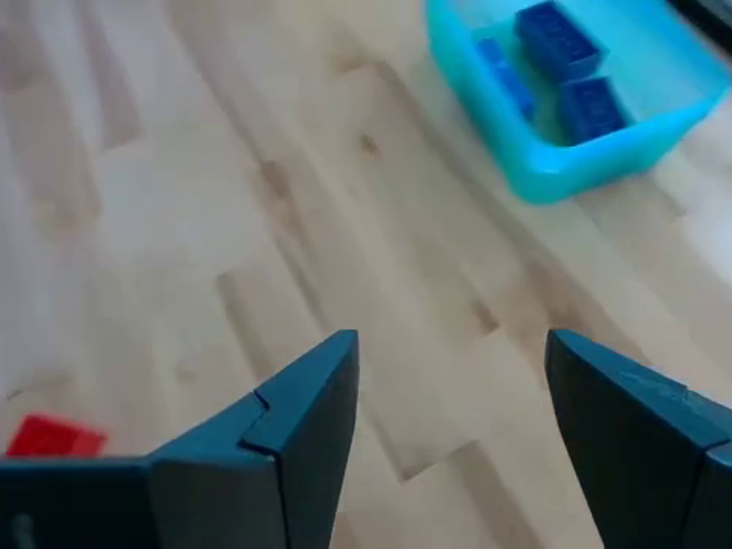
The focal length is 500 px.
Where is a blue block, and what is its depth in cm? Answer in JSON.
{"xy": [592, 113], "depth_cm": 32.0}
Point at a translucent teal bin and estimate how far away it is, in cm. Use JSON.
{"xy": [670, 78], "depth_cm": 30.8}
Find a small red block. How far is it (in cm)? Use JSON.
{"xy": [49, 436], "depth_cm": 23.5}
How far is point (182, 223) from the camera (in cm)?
31.2
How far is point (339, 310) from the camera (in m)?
0.286
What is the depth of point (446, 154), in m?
0.334
